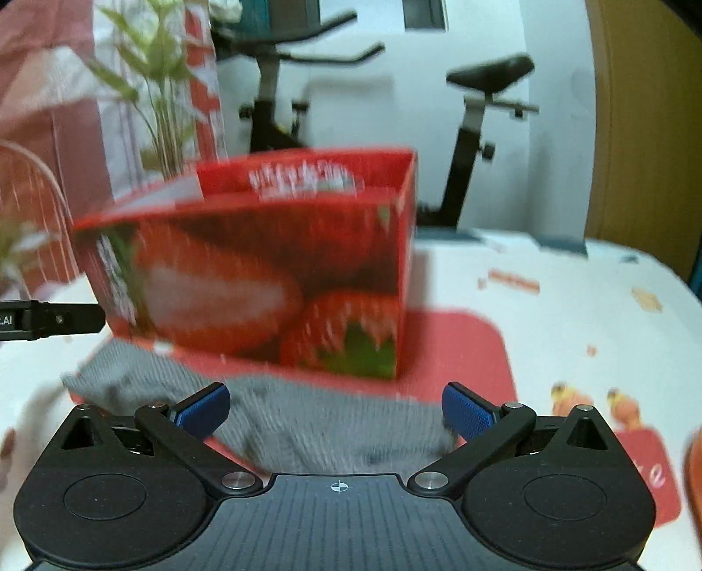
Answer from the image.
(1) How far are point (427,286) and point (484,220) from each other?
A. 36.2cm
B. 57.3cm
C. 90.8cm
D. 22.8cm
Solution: C. 90.8cm
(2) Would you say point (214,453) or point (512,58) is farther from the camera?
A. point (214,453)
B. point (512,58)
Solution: B. point (512,58)
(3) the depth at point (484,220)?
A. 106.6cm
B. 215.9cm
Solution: A. 106.6cm
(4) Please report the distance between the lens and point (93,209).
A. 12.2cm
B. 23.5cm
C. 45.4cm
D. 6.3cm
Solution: C. 45.4cm
